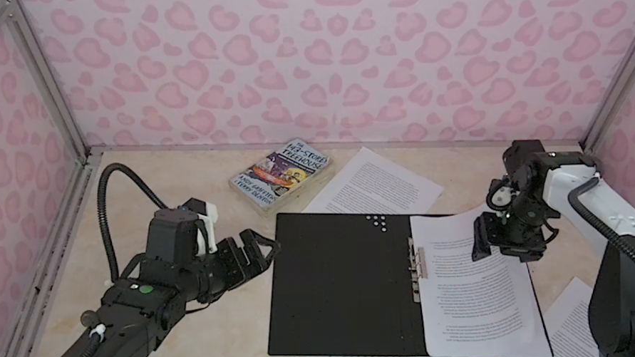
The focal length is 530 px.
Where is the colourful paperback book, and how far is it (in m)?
(284, 170), 1.159 m
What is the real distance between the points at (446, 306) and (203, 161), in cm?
61.4
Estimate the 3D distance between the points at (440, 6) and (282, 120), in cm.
41.7
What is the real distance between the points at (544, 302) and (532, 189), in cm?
31.1
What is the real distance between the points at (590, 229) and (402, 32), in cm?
57.0
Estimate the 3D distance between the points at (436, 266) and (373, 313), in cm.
16.3
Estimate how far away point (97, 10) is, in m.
1.00
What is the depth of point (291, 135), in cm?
124.5
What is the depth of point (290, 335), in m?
0.94
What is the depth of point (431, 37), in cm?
106.4
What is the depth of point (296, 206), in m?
1.12
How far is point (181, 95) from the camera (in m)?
1.16
